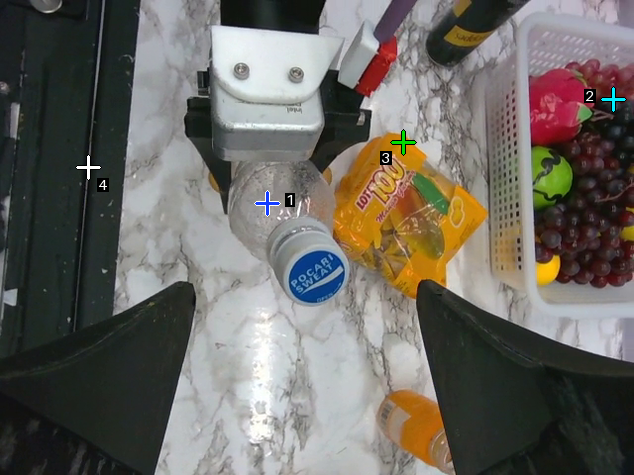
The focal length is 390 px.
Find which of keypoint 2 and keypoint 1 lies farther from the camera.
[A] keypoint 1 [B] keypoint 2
[B]
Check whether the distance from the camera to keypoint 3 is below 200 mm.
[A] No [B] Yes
[A]
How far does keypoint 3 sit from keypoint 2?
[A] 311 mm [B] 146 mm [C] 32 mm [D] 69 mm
[A]
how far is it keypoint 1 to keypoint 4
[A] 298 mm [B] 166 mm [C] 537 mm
[A]
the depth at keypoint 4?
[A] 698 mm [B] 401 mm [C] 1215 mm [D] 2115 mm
[B]
